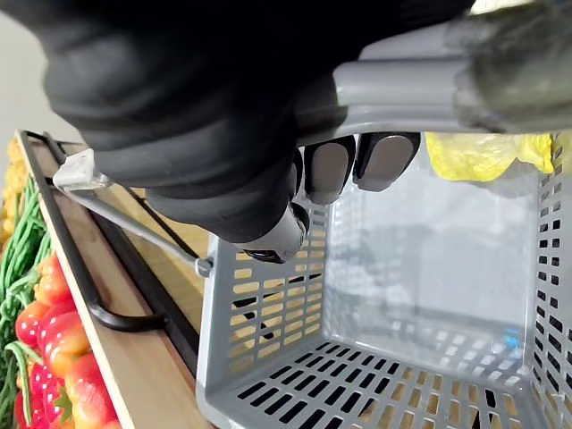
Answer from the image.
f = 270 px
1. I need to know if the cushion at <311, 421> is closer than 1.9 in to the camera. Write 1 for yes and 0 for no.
can't see any cushion
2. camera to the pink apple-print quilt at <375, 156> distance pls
no pink apple-print quilt visible
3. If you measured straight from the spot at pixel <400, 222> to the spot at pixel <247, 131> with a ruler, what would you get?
approximately 11.7 in
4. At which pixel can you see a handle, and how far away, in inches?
<402, 85>, 2.6 in
